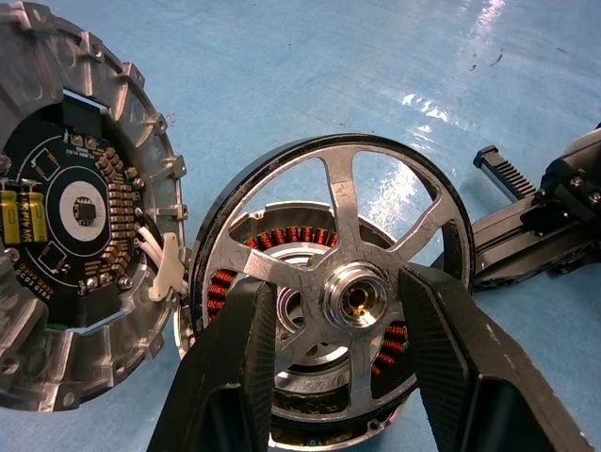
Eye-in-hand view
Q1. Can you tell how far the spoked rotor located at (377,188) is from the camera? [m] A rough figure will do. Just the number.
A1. 0.22

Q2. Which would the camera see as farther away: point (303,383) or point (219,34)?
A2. point (219,34)

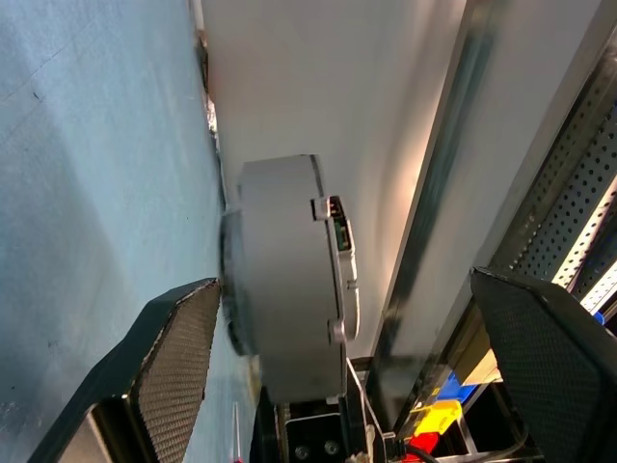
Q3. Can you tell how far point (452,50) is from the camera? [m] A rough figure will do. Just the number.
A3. 0.70

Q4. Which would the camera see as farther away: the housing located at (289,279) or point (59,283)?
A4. point (59,283)

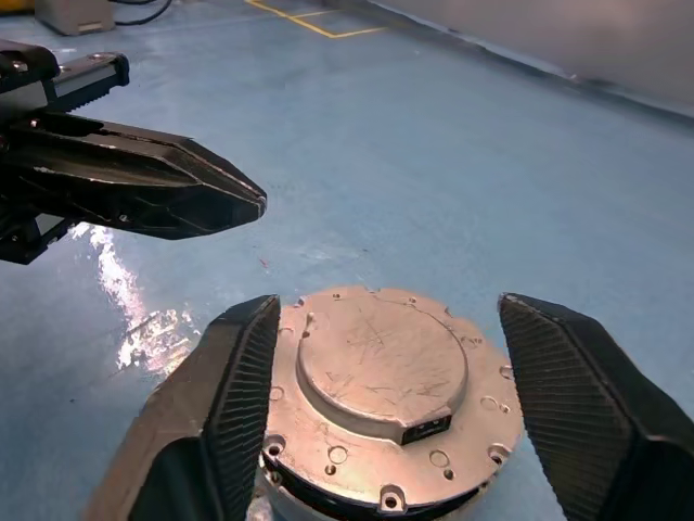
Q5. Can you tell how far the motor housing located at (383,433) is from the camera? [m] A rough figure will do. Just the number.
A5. 0.12

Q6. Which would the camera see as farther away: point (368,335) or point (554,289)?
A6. point (554,289)

